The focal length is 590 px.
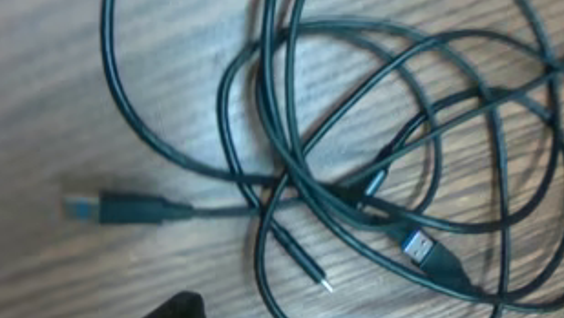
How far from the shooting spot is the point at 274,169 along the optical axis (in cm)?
28.2

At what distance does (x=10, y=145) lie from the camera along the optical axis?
264 millimetres

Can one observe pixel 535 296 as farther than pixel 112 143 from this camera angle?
Yes

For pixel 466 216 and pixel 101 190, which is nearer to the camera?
pixel 101 190

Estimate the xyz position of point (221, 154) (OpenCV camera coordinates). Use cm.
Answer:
(-2.6, -0.2, 27.8)

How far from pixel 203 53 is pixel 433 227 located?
137mm

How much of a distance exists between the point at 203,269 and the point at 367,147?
0.094 metres

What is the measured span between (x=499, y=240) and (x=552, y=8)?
0.132 metres

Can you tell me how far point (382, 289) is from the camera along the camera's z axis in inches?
11.52

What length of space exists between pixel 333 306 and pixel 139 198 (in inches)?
3.99

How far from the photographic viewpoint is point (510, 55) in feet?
0.990

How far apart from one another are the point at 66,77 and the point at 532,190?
0.764 ft

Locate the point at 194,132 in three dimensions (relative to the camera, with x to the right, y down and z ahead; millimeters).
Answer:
(-38, -12, 276)

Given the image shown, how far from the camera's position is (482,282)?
302 mm

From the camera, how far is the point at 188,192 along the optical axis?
0.276 m

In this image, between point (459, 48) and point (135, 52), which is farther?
point (459, 48)

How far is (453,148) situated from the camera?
0.297 metres

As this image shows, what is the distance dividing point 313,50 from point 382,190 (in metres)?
0.076

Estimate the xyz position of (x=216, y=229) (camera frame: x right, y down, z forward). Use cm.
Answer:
(-2.8, 3.1, 27.8)

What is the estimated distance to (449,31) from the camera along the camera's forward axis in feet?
0.961

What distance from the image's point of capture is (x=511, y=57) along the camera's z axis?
0.991ft
